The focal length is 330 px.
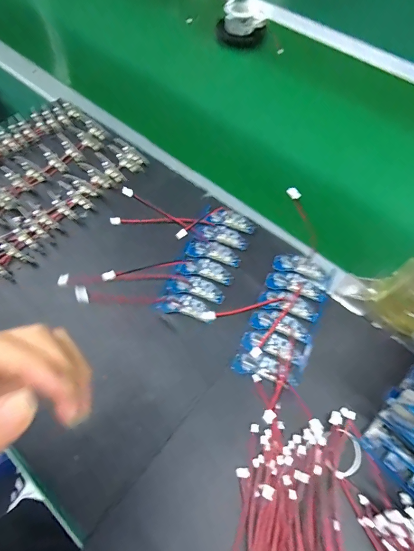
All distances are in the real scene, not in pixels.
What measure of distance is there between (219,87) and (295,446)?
755mm

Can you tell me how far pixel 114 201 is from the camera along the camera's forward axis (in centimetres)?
44.9

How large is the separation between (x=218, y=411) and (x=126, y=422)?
0.308ft

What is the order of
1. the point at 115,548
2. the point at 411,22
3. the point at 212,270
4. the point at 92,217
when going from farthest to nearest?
the point at 411,22 → the point at 92,217 → the point at 212,270 → the point at 115,548

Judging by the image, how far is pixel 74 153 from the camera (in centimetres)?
48.5

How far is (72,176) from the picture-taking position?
441 mm

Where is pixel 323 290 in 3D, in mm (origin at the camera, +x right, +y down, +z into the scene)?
(139, 18, 393)

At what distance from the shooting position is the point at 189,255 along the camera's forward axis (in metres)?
0.414

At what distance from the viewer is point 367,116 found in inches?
29.05

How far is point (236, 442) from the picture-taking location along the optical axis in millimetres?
326

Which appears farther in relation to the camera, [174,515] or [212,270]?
[212,270]

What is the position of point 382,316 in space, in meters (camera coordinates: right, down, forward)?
(0.187, 0.043, 0.351)

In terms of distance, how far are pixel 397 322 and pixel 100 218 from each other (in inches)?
14.84

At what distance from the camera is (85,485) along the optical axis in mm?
315

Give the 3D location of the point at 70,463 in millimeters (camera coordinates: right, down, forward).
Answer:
(-130, 179, 319)

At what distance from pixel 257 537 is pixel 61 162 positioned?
19.77 inches

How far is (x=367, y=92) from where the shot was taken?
712mm

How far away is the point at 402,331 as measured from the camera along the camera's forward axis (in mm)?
347

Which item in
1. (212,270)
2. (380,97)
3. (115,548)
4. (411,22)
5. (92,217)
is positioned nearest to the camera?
(115,548)

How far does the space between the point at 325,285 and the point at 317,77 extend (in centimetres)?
56.0

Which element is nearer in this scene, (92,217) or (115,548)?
(115,548)

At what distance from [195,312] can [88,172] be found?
0.250m

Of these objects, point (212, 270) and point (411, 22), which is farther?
point (411, 22)
